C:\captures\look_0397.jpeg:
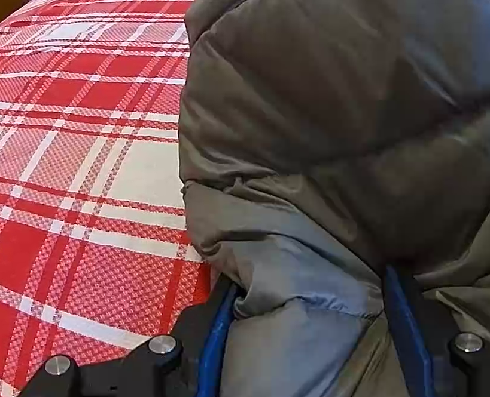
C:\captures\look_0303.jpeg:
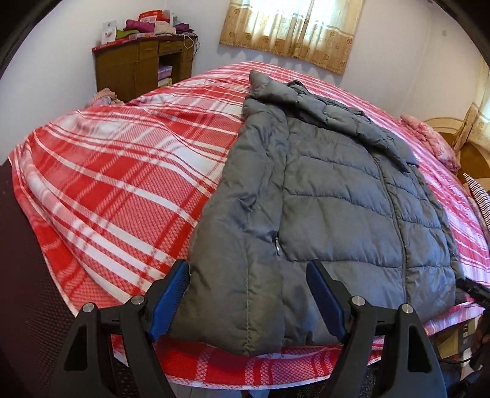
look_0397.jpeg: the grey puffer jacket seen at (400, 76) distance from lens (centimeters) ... 8.5
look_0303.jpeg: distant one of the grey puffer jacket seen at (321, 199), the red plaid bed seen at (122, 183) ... grey puffer jacket
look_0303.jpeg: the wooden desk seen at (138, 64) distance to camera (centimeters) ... 92.9
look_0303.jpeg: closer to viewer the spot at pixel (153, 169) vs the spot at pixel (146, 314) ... spot at pixel (146, 314)
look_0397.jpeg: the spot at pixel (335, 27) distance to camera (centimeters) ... 8.9
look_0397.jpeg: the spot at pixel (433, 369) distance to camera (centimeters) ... 6.6
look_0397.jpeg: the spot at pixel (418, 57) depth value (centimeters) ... 8.1
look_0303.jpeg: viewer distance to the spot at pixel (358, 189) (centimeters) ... 20.6
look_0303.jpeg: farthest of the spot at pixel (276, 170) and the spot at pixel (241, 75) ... spot at pixel (241, 75)
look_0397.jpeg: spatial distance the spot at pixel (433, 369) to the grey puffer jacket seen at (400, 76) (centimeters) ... 7.2
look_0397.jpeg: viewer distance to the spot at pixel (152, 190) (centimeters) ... 17.9
